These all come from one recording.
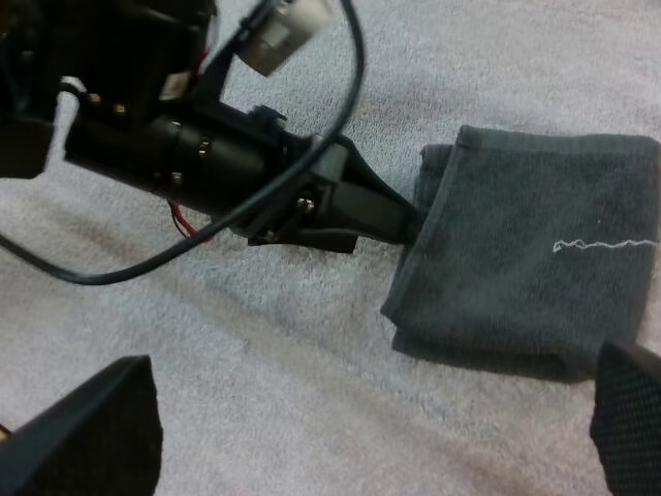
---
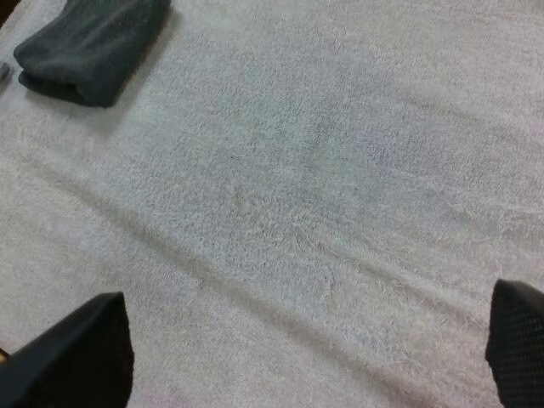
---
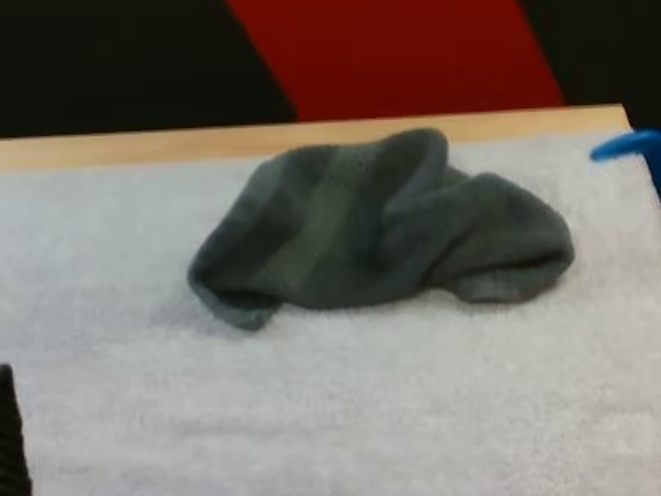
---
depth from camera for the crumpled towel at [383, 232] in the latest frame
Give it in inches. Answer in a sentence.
Measured from the camera, the crumpled towel at [383, 232] in the latest frame is 25.5 inches away.
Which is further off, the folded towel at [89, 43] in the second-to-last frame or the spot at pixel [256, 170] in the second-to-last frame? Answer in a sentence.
Of the folded towel at [89, 43] in the second-to-last frame and the spot at pixel [256, 170] in the second-to-last frame, the camera is farther from the folded towel at [89, 43] in the second-to-last frame.
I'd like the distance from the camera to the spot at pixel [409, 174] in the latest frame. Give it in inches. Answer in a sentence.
The range from the camera to the spot at pixel [409, 174] in the latest frame is 26.5 inches.
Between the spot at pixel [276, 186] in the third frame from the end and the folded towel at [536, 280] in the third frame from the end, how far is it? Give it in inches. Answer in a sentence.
Going straight from the folded towel at [536, 280] in the third frame from the end to the spot at pixel [276, 186] in the third frame from the end covers 6.7 inches.
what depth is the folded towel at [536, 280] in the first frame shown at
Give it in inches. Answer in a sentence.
Looking through the camera, the folded towel at [536, 280] in the first frame shown is about 14.8 inches away.
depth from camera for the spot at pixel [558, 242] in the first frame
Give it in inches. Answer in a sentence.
Measured from the camera, the spot at pixel [558, 242] in the first frame is 15.0 inches away.
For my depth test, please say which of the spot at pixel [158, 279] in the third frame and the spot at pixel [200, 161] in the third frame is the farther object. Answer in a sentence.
Seen from the camera, of the spot at pixel [158, 279] in the third frame and the spot at pixel [200, 161] in the third frame the further one is the spot at pixel [200, 161] in the third frame.
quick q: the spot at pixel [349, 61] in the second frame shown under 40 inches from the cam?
Yes
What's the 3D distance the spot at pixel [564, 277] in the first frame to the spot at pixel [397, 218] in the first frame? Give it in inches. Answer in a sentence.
The segment joining the spot at pixel [564, 277] in the first frame and the spot at pixel [397, 218] in the first frame has a length of 4.1 inches.
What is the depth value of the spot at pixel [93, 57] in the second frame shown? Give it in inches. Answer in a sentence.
From where the picture was taken, the spot at pixel [93, 57] in the second frame shown is about 21.6 inches away.
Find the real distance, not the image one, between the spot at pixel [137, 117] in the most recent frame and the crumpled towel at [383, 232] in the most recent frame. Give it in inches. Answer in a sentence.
Between the spot at pixel [137, 117] in the most recent frame and the crumpled towel at [383, 232] in the most recent frame, the distance is 18.7 inches.
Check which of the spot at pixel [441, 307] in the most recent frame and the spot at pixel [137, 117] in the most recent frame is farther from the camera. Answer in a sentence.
In terms of distance to the camera, between the spot at pixel [441, 307] in the most recent frame and the spot at pixel [137, 117] in the most recent frame the larger belongs to the spot at pixel [137, 117] in the most recent frame.
